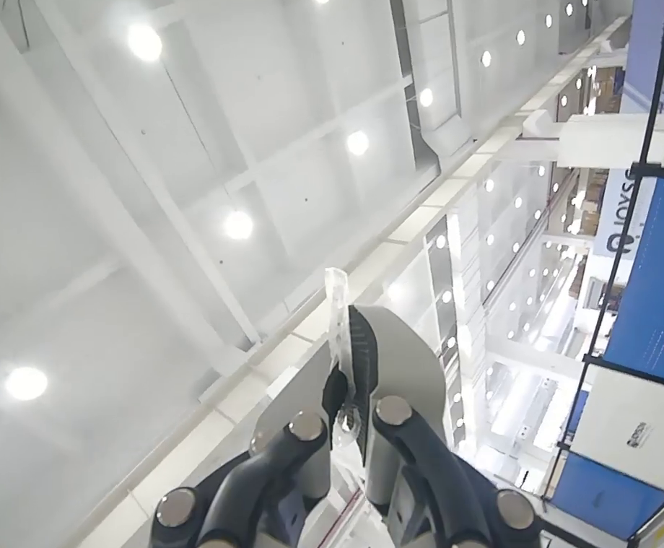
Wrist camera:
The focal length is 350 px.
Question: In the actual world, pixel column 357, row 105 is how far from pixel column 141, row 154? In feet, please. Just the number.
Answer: 10.0

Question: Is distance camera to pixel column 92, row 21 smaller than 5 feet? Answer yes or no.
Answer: no

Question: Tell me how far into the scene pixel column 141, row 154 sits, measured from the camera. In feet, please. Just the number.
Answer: 12.0

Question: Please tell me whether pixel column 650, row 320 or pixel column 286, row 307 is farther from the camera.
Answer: pixel column 286, row 307

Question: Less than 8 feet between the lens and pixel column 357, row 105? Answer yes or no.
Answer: no

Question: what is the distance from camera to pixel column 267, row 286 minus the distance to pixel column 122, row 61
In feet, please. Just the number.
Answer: 4.3

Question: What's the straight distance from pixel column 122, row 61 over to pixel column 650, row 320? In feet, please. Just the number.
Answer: 15.8

